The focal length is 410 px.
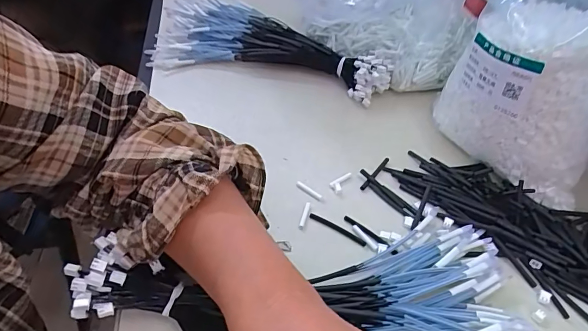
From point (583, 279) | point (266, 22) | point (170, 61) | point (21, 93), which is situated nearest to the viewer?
point (21, 93)

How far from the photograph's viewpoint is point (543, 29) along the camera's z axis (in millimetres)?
311

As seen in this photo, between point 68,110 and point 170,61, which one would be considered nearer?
point 68,110

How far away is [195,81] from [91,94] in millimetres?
239

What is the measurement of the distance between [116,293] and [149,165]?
0.251 ft

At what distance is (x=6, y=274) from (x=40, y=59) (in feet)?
0.382

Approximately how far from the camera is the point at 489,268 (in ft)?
0.967

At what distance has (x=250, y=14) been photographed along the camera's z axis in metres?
0.539

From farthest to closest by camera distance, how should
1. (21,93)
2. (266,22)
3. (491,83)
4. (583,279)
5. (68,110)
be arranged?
1. (266,22)
2. (491,83)
3. (583,279)
4. (68,110)
5. (21,93)

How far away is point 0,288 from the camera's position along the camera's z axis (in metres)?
0.221

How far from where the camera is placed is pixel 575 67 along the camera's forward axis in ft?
1.009

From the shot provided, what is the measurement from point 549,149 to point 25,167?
14.85 inches

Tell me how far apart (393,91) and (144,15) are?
81.5cm

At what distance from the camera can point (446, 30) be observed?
0.496 metres

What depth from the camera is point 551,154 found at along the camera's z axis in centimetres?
34.1

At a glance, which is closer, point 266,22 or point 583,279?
point 583,279

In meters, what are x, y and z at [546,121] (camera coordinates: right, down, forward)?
(0.201, -0.035, 0.329)

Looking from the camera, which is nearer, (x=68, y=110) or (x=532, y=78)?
(x=68, y=110)

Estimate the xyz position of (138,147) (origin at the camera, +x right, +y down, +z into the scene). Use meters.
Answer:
(-0.092, -0.011, 0.244)

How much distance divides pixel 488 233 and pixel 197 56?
36.7cm

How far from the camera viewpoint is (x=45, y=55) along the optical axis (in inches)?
8.91

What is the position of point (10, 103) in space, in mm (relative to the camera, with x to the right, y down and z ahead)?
(-141, -31, 204)

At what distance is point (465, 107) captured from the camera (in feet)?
1.239
